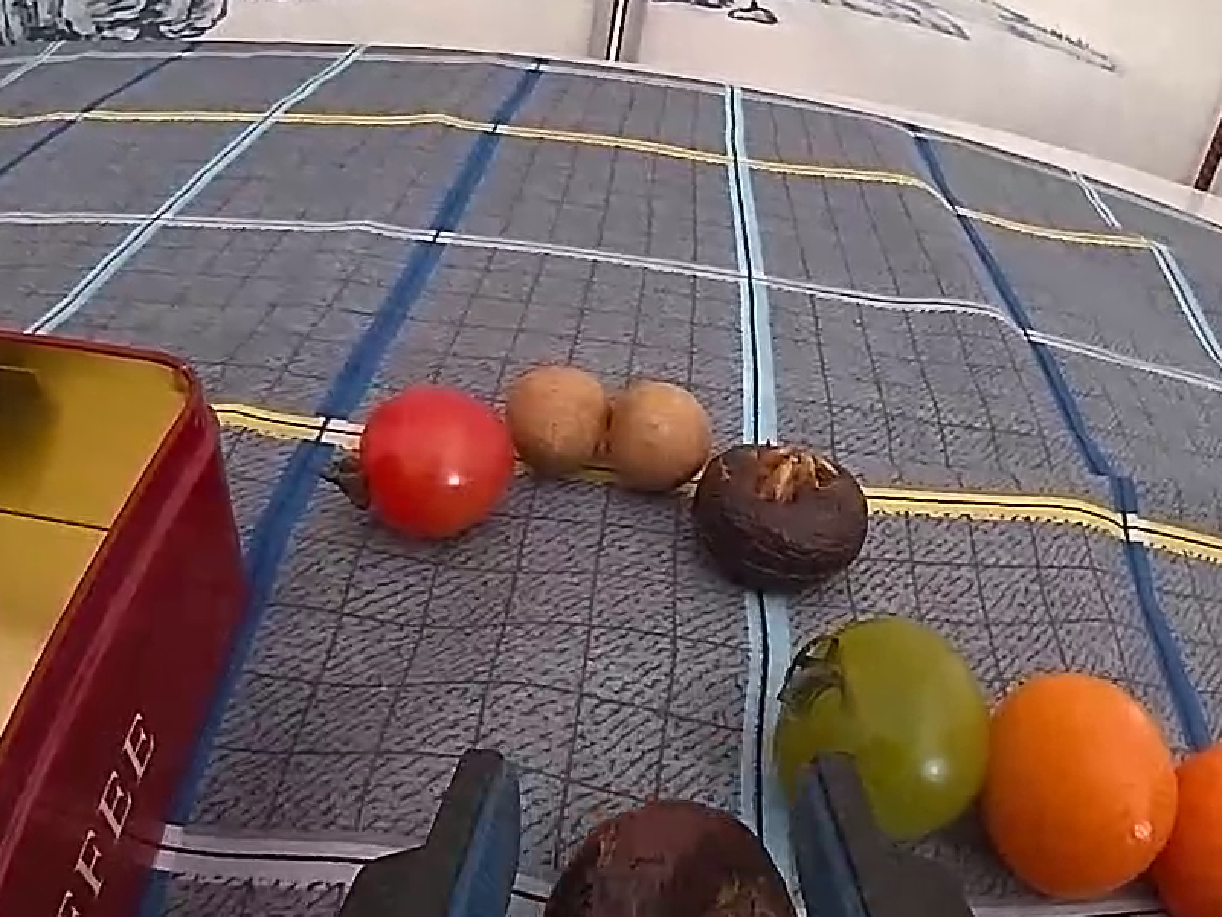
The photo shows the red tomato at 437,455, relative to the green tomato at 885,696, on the left.
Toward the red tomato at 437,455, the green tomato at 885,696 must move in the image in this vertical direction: up.
